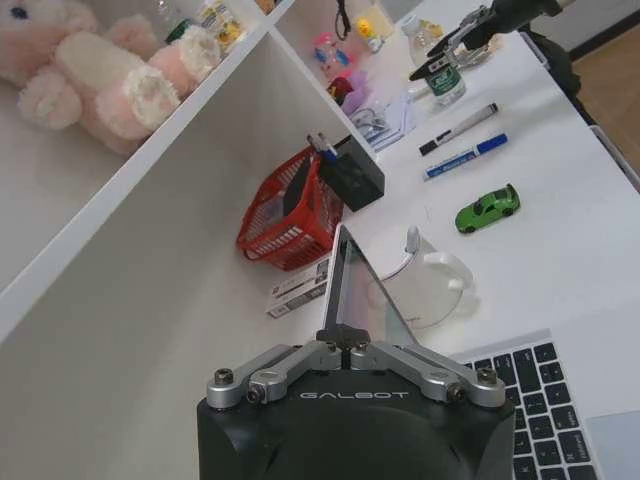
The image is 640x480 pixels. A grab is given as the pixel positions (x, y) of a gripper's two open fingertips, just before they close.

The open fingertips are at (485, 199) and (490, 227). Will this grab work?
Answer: Yes

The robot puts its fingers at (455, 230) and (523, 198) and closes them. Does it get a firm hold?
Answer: Yes

